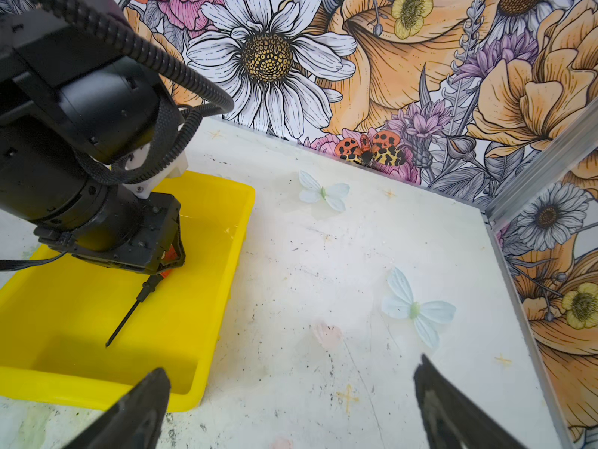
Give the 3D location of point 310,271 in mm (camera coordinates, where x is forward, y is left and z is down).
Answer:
(355, -16, 64)

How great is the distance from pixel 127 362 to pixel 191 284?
0.10 m

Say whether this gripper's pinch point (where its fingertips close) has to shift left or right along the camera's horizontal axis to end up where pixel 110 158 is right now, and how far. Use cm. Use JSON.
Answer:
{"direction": "left", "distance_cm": 10.5}

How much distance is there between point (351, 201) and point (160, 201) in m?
0.34

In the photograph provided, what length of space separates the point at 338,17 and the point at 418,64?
6.04 inches

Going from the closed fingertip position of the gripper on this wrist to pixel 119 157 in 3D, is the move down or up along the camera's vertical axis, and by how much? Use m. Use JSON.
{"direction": "up", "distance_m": 0.091}

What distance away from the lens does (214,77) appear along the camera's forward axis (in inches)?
20.86

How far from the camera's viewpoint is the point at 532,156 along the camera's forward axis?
49.6 centimetres

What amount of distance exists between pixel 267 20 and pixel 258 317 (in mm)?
460

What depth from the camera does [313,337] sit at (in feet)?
0.97

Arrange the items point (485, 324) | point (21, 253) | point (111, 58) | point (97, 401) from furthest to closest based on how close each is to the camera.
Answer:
point (485, 324) → point (21, 253) → point (97, 401) → point (111, 58)

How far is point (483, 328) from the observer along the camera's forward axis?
14.08 inches

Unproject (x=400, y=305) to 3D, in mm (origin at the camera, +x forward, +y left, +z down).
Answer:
(353, -143, 107)

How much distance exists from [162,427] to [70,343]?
0.407 ft

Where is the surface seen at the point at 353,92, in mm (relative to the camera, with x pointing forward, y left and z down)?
(496, -103, -235)

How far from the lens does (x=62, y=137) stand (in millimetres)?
126

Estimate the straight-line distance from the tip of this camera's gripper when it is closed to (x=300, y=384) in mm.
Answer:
201

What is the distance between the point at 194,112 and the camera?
0.487 feet

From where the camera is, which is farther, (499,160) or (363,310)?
(499,160)

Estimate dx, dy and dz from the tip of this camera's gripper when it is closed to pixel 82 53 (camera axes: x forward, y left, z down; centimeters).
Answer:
(2.4, 9.6, -12.8)

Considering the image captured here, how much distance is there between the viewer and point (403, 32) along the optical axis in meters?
0.42

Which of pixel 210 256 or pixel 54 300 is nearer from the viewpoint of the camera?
pixel 54 300

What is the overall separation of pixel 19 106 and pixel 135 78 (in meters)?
0.05

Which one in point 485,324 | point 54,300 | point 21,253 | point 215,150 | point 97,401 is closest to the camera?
point 97,401

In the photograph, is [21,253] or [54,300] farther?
[21,253]

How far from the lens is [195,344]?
0.26 metres

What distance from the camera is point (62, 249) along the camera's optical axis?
0.18 meters
